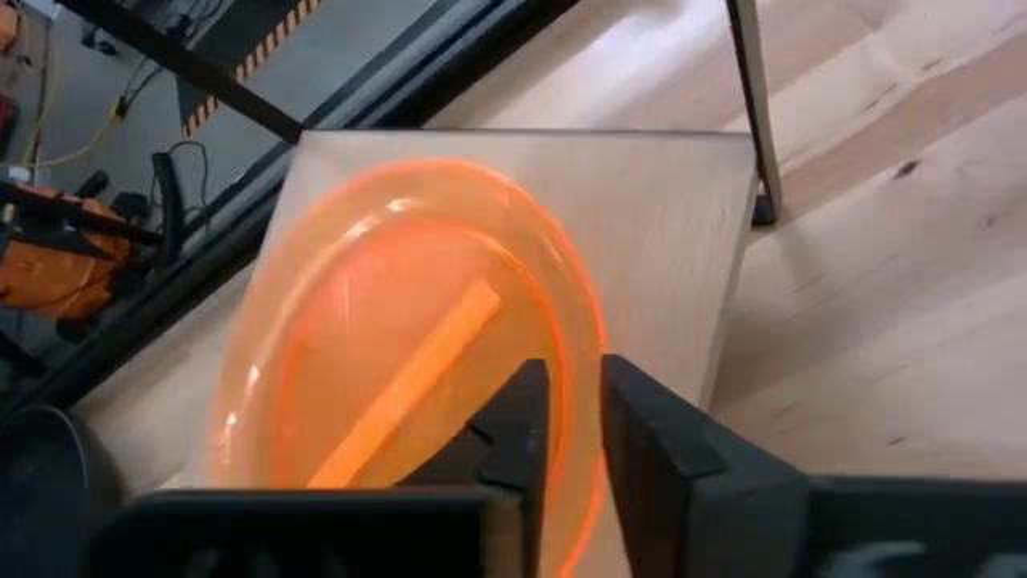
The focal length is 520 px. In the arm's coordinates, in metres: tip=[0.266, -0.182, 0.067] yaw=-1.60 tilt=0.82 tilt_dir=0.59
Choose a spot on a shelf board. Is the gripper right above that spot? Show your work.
Shelf board: at (674, 241)
Going straight down, the gripper lands at: (682, 399)
Gap right in the image ≈ 0.014 m
Gap up in the image ≈ 0.038 m
Image right, in the arm's axes = (cos(yaw), sin(yaw)) = (cos(-1.60), sin(-1.60)) = (-0.029, -1.000)
Image up, in the arm's axes = (-sin(yaw), cos(yaw)) = (1.000, -0.029)
Move = gap right · image right + gap up · image up = 0.014 · (-0.029, -1.000) + 0.038 · (1.000, -0.029) = (0.038, -0.015) m
Target = tip + move = (0.266, -0.182) + (0.038, -0.015) = (0.304, -0.197) m
Distance to move = √(0.038² + (-0.015)²) = 0.041 m
Lined up (within 0.02 m)? 0.041 ≥ 0.02, so no
